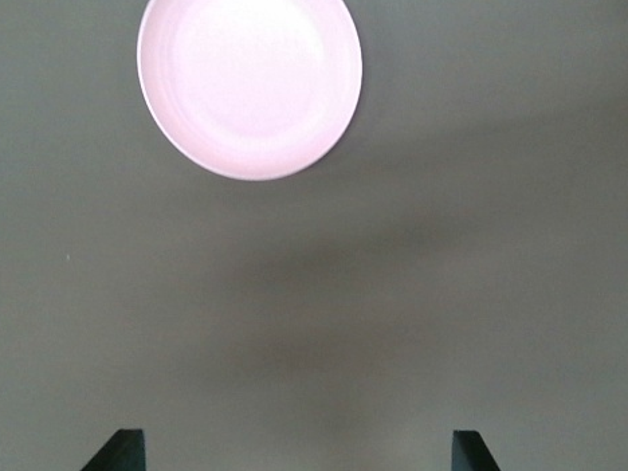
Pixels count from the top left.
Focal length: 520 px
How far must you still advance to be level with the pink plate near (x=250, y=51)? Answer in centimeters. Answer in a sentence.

The approach depth from the fingertips to the pink plate near (x=250, y=51) is about 32.4 cm.

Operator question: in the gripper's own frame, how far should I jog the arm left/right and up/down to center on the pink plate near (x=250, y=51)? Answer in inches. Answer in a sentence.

In the gripper's own frame, pointing the fingers straight at the pink plate near (x=250, y=51) calls for a shift of 2.6 in left and 8.2 in up.

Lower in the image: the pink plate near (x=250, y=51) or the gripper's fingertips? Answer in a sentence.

In the image, the gripper's fingertips appear lower than the pink plate near (x=250, y=51).

